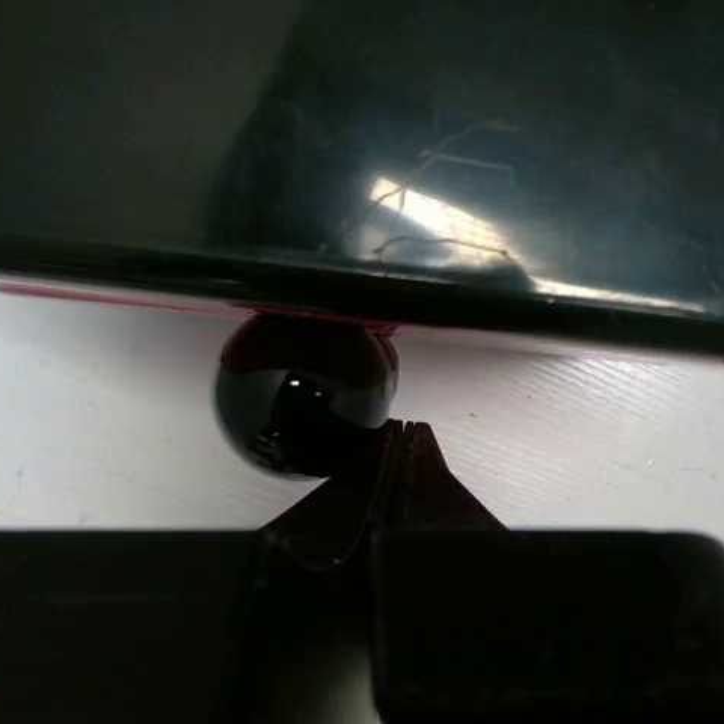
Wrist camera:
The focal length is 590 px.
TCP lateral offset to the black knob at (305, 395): Left: 1.7 cm.
